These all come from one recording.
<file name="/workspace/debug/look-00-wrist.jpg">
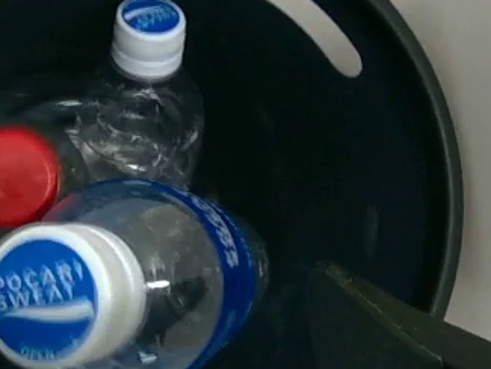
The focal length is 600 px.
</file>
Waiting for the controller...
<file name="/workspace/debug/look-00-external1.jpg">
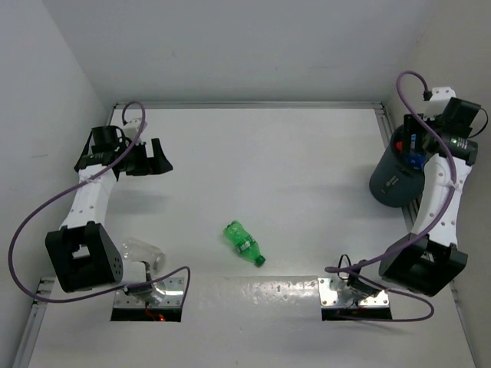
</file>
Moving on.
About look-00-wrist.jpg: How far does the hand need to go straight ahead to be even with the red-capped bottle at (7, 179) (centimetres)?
approximately 4.2 centimetres
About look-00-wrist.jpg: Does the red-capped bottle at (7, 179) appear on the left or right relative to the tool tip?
left
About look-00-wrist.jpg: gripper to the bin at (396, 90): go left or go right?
right
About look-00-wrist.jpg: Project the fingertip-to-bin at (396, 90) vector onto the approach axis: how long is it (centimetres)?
approximately 9.1 centimetres
